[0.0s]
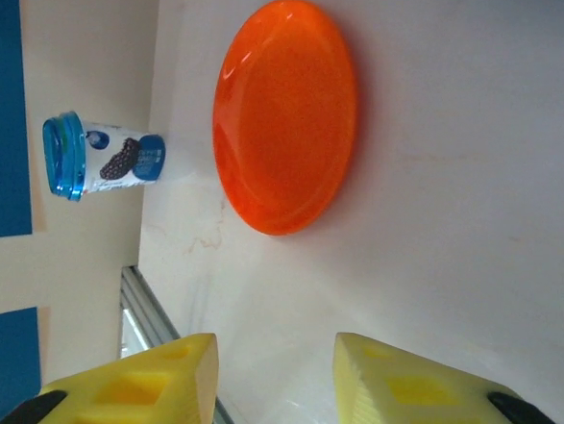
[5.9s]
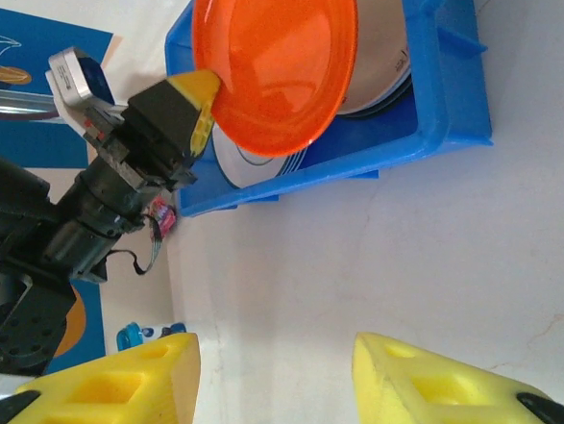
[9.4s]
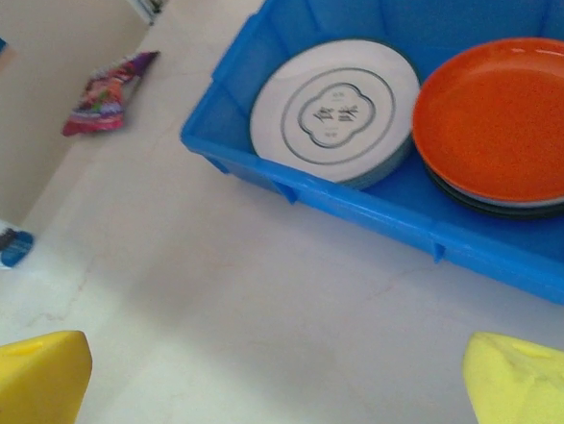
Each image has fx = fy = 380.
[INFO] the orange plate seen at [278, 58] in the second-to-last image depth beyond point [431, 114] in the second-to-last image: 6 cm
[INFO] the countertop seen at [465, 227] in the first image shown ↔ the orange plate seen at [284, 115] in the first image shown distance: 14 cm
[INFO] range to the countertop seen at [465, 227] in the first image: 17 cm
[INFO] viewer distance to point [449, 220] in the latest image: 33 cm
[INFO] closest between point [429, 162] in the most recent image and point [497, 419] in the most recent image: Point [497, 419] in the most recent image
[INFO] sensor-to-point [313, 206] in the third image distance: 39 cm
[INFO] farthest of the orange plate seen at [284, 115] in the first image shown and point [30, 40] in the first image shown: Point [30, 40] in the first image shown
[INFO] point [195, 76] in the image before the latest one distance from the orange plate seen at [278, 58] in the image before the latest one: 7 cm
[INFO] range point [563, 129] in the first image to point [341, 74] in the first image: 11 cm
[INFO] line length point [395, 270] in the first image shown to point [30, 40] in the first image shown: 46 cm
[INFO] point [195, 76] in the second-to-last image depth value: 30 cm
